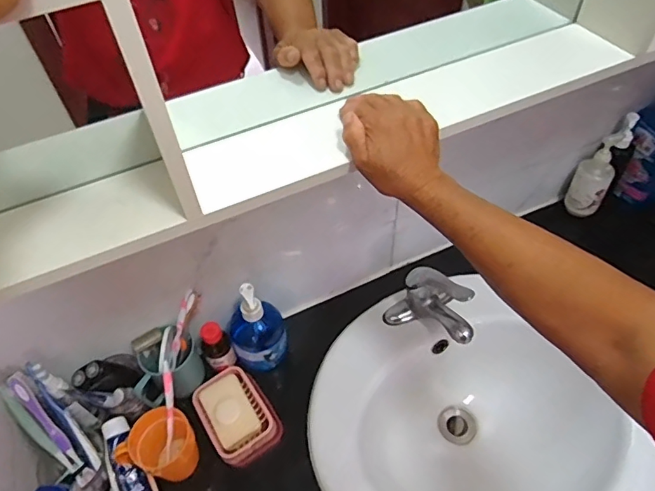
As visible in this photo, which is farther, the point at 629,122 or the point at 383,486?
the point at 629,122

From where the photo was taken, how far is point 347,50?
1.939 feet

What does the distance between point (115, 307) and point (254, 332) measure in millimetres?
199

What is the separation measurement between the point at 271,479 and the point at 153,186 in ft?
2.295

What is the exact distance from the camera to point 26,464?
23.59 inches

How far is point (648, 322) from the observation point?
368 millimetres

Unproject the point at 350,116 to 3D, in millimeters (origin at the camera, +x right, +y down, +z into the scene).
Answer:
(22, -129, 492)

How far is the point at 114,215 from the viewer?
1.529ft

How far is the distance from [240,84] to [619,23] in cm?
57.7

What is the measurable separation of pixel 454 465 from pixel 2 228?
69.2 cm

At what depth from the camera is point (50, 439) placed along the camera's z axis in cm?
63.4

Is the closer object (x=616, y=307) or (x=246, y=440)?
(x=616, y=307)

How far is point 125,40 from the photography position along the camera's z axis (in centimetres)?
32.1

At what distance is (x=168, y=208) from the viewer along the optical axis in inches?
18.21

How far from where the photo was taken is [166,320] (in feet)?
2.343

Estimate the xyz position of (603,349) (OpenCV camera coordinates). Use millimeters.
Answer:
(210, 80, 381)

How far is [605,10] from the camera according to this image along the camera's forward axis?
2.423 feet

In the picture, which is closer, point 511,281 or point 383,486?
point 511,281

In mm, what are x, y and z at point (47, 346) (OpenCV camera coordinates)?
(-372, 133, 644)

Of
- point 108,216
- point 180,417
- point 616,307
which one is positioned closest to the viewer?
point 616,307

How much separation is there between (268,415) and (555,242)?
0.464m

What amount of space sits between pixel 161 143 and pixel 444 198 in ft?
0.829

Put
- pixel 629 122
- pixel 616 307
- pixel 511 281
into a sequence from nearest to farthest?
pixel 616 307
pixel 511 281
pixel 629 122
